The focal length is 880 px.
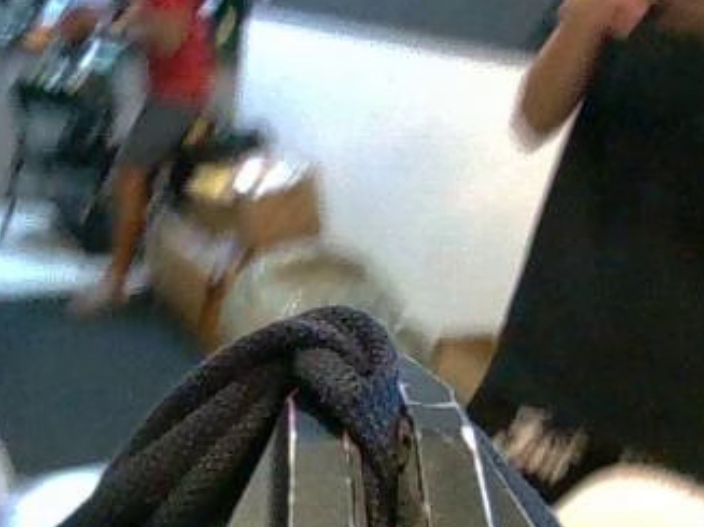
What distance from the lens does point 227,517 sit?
99mm

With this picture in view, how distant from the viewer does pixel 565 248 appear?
1014 mm

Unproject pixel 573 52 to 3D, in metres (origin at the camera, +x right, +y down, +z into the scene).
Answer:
(0.224, -0.215, 0.913)

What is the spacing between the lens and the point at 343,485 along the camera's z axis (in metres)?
0.084

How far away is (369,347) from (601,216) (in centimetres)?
90.9

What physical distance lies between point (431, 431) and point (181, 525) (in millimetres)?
32

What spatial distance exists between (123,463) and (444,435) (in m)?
0.044

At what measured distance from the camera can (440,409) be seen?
94 mm

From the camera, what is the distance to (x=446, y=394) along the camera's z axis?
9.8cm

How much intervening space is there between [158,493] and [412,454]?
3.4 centimetres

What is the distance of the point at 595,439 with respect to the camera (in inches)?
39.45

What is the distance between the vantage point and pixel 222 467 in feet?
0.332

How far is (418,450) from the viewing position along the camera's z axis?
87 millimetres

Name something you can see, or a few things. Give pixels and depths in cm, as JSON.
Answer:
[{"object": "navy fabric", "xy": [240, 411], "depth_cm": 10.6}]

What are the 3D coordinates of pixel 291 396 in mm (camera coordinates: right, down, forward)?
(-7, 15, 99)
